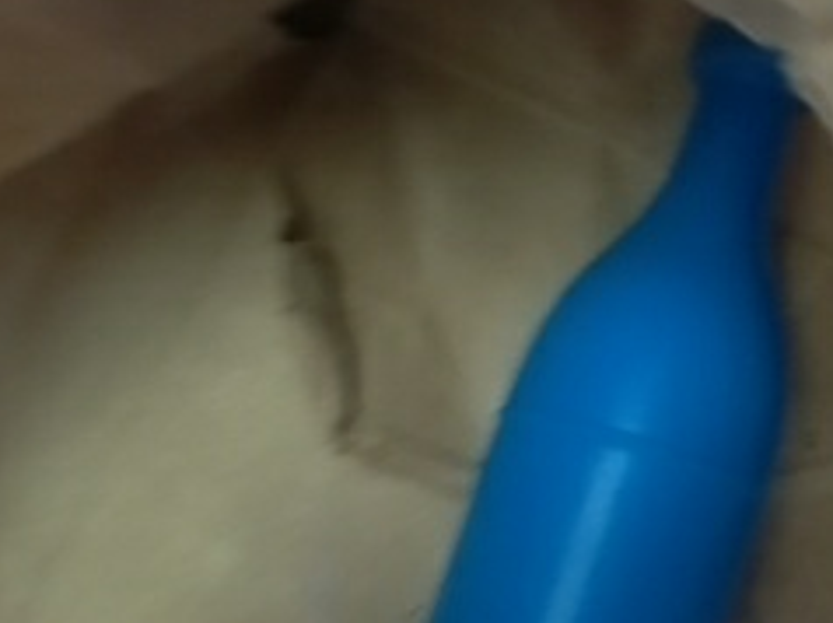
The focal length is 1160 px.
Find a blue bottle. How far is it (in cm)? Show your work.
Pixel: (610, 533)
Opposite edges: (497, 437), (758, 528)
Size in the image = √((758 − 497)² + (528 − 437)²) = 276 px
Physical size ≈ 3.1 cm
Depth = focal length × physical size / size in the image = 1160 × 3.1 / 276 = 13.0 cm
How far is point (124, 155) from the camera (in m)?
0.163
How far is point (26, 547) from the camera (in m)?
0.165
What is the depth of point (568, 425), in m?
0.129
